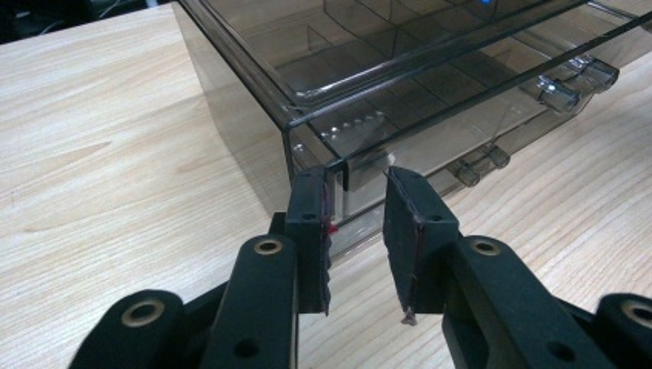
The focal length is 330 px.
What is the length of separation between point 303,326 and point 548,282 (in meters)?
0.127

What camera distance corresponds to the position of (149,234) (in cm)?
19.2

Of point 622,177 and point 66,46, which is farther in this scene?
point 66,46

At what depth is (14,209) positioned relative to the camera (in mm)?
203

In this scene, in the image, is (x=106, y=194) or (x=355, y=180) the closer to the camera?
(x=355, y=180)

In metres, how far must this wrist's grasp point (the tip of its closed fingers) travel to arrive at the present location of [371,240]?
0.078

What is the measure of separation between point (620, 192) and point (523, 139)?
65 mm

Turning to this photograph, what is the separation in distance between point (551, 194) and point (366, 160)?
17.2 centimetres

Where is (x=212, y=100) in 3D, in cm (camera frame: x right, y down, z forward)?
(-6.5, -4.8, 19.1)

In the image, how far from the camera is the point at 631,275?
17.3 cm

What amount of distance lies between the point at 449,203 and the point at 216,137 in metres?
0.164

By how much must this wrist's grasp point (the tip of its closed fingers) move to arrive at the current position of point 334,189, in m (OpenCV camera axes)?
(-0.007, -0.006, -0.020)

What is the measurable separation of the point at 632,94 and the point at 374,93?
0.954 ft

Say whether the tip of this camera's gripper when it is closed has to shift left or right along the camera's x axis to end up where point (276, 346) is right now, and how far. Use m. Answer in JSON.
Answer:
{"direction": "left", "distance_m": 0.017}

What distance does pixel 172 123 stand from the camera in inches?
9.77

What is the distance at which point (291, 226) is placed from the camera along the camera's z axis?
7.5 centimetres

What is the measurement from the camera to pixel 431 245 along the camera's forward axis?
75 mm

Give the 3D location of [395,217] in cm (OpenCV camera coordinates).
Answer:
(1.8, 0.8, 8.7)

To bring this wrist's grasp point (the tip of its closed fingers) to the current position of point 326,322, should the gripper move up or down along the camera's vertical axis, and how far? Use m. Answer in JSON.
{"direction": "down", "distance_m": 0.059}

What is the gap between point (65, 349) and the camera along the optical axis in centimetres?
15.6

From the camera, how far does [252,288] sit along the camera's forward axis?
0.200 feet

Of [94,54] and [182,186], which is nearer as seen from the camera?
[182,186]

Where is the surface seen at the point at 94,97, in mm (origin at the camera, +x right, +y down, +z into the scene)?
(-188, -71, 268)

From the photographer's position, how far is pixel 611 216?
195 mm

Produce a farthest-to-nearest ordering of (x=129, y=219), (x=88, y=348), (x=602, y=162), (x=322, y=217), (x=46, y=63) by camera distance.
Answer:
(x=46, y=63) → (x=602, y=162) → (x=129, y=219) → (x=322, y=217) → (x=88, y=348)

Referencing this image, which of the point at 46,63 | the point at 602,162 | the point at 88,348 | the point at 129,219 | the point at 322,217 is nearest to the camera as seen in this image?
the point at 88,348

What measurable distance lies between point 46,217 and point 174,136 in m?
0.090
